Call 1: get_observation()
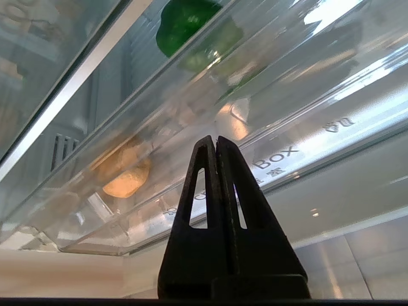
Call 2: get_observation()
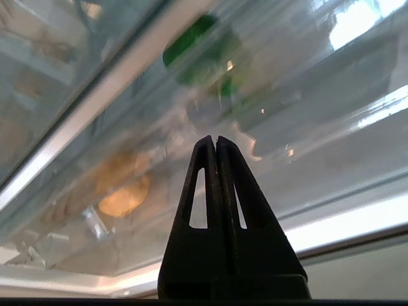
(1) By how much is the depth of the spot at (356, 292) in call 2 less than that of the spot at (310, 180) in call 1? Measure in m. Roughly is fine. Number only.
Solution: 0.07
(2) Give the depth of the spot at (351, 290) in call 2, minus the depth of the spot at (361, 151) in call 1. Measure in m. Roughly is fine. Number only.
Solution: -0.04
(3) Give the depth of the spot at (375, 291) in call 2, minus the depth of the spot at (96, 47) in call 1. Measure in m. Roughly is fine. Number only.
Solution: 0.04
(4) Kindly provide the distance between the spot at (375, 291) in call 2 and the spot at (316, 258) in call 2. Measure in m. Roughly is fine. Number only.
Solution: 0.05
